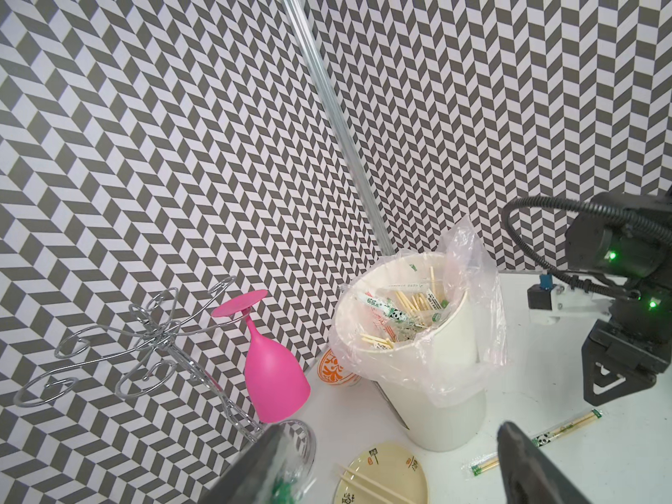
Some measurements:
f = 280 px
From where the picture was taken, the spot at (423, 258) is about 40.8 centimetres away.
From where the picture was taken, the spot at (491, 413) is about 41.0 centimetres away.
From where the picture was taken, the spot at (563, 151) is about 49.0 centimetres away.
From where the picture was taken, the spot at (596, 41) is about 39.6 centimetres away.
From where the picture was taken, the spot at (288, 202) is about 69.0 centimetres away.
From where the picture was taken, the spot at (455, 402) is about 29.8 centimetres away.
